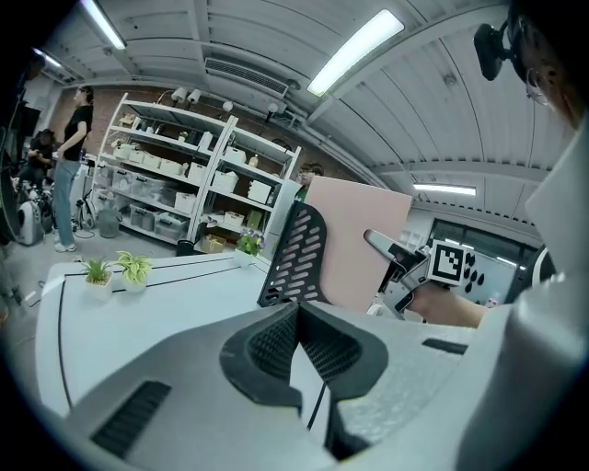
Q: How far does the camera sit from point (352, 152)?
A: 292.0 centimetres.
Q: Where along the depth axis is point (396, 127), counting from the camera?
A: 160.6 centimetres.
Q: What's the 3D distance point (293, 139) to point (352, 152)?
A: 146.5 centimetres.
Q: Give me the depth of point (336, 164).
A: 293.3 centimetres.
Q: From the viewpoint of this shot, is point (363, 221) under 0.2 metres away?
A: No.
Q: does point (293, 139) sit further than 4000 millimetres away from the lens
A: No.
